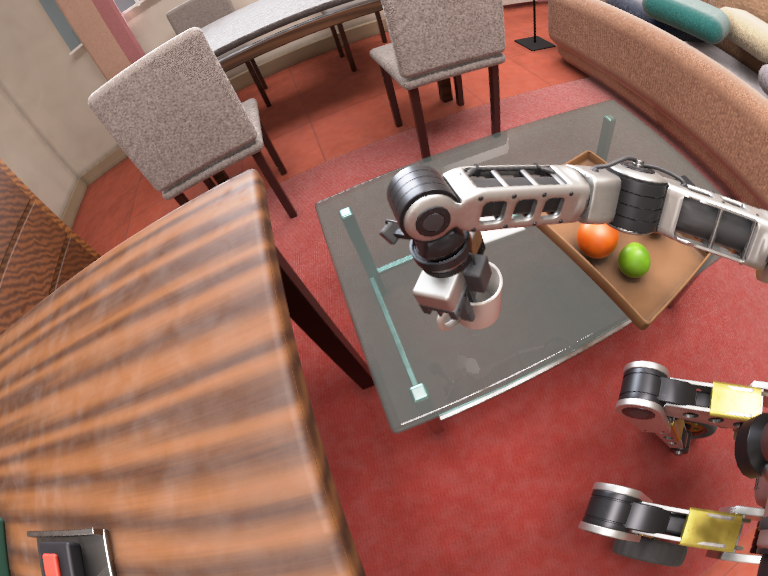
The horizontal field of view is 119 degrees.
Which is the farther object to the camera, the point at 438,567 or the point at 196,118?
the point at 196,118

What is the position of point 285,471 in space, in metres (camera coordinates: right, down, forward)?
(-0.079, 0.148, 0.266)

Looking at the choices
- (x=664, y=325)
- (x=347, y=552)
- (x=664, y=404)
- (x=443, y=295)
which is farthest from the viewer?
(x=664, y=325)

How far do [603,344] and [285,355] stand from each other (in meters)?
1.02

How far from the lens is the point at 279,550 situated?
0.23m

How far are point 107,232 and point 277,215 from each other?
148.8 cm

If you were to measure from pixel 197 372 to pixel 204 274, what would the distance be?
0.12m

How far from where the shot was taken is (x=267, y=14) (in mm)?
1307

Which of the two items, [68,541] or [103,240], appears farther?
[103,240]

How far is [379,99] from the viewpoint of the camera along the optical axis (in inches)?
77.65

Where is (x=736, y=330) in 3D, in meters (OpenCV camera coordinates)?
(1.224, 0.148, 0.860)

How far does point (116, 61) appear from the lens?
1858 mm

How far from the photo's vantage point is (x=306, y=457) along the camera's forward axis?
0.27m

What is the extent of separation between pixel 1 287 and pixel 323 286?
1446mm

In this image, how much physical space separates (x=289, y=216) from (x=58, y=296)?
3.715 ft

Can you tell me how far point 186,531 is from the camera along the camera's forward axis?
0.25 m

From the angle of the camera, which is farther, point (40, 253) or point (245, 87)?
point (245, 87)

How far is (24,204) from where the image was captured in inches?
46.56

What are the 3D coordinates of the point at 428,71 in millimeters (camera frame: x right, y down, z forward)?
(162, -786, 1176)

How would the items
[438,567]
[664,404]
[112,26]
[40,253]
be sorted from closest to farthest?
[664,404]
[438,567]
[40,253]
[112,26]

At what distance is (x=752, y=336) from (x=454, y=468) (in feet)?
3.78

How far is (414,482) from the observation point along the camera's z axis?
3.030 feet

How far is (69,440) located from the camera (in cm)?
32.2
